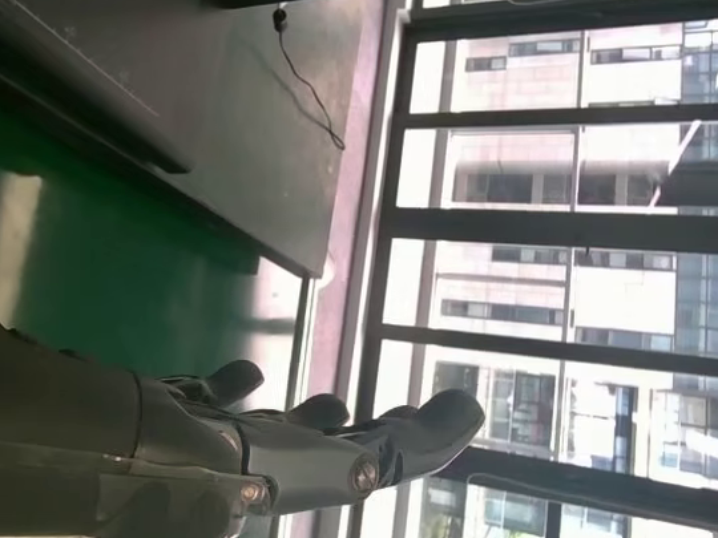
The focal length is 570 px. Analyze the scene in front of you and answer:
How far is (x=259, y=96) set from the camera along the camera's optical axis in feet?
1.917

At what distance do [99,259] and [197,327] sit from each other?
164 millimetres

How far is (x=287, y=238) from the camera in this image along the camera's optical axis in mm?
674

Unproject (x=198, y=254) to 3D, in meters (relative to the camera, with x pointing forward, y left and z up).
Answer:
(0.610, 0.174, 0.016)

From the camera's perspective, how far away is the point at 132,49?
37.6 cm

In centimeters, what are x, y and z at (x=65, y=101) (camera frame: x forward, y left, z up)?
(35.8, 19.1, 10.9)

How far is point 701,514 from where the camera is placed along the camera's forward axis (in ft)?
7.303

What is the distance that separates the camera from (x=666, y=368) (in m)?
2.416

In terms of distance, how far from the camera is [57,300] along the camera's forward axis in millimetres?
440

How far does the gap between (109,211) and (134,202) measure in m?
0.032

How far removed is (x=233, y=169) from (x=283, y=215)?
0.372ft

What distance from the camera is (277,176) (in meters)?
0.635

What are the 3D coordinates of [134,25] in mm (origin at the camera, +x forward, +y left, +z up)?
(376, 152, 165)

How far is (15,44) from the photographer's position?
1.005 feet

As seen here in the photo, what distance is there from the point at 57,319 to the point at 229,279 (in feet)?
0.805

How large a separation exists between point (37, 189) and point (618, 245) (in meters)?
2.552

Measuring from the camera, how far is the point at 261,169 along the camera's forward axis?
603 mm

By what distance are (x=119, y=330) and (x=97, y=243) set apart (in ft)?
0.272
